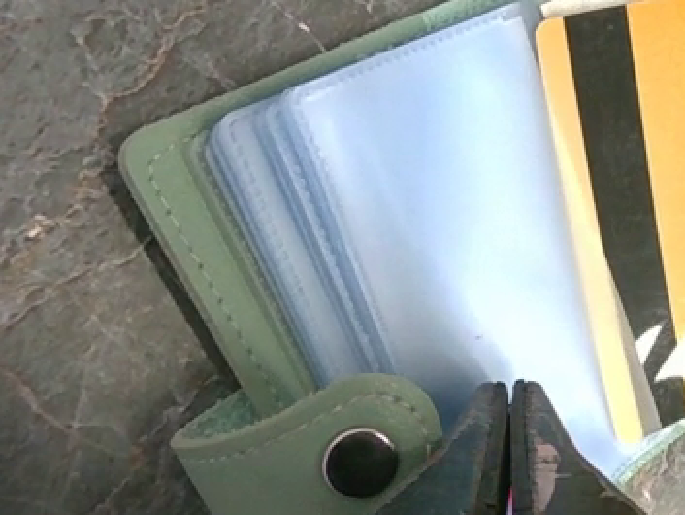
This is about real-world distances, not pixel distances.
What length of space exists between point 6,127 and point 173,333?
0.118 ft

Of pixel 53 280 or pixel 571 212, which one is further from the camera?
pixel 571 212

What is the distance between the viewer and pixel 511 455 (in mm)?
109

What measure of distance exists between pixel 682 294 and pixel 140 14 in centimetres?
11.2

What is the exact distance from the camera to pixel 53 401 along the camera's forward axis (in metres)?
0.126

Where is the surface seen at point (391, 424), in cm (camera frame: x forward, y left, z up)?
(13.1, -0.8, -2.6)

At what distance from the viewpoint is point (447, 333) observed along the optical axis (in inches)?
5.66

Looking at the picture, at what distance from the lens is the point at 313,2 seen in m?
0.147

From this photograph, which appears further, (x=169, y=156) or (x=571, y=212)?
(x=571, y=212)

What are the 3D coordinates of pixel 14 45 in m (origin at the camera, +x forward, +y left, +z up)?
(0.127, 0.044, 0.029)

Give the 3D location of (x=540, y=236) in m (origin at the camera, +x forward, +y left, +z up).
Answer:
(0.153, -0.037, 0.004)

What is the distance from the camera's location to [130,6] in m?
0.134

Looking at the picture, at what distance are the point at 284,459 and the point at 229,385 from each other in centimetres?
1.6

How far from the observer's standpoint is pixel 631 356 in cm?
16.3

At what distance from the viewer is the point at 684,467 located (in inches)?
7.11

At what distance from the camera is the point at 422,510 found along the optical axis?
8.8 centimetres

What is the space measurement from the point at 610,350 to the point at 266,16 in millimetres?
88

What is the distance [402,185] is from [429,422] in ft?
0.127

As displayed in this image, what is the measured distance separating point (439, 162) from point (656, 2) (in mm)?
55

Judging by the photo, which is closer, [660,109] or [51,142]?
[51,142]

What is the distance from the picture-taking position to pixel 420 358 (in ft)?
0.463
